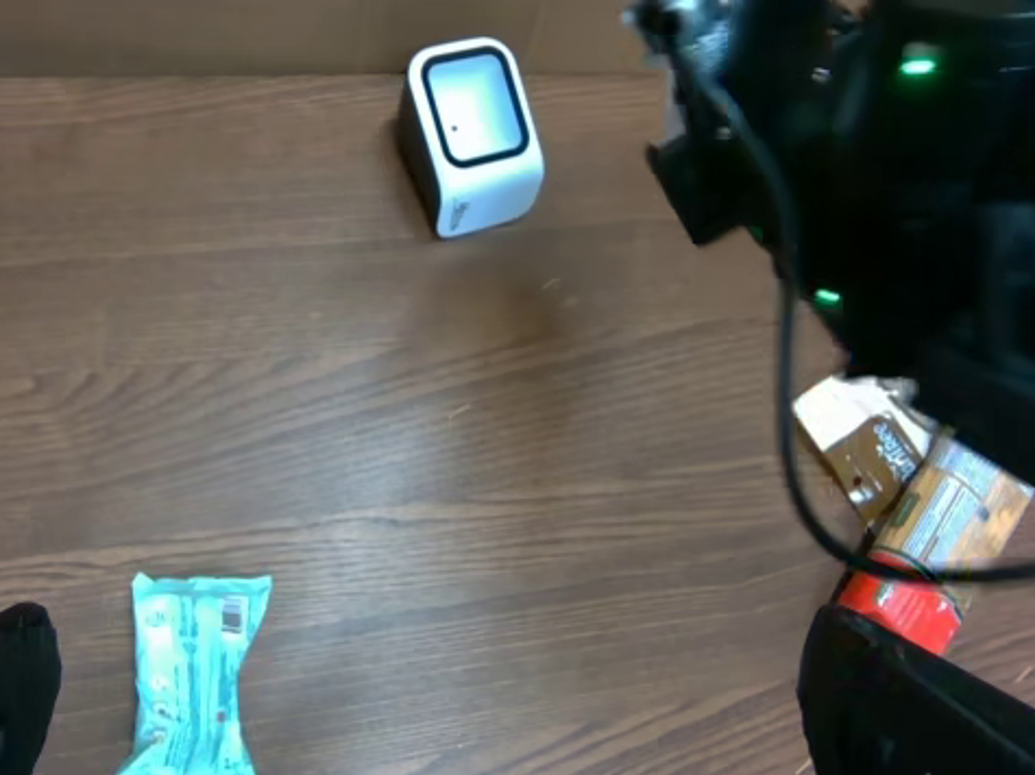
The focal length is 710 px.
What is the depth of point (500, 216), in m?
0.578
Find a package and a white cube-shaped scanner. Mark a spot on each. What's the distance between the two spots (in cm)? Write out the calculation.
Package: pixel (199, 617), depth ≈ 43.9 cm
White cube-shaped scanner: pixel (469, 144), depth ≈ 52.8 cm
Gap in the image plane ≈ 36.9 cm
Depth gap = 52.8 - 43.9 = 8.9 cm
Total distance = √(gap in the image plane² + depth gap²) = √(36.9² + 8.9²) = 38.0 cm
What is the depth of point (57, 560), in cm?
45.7
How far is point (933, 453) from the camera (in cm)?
56.0
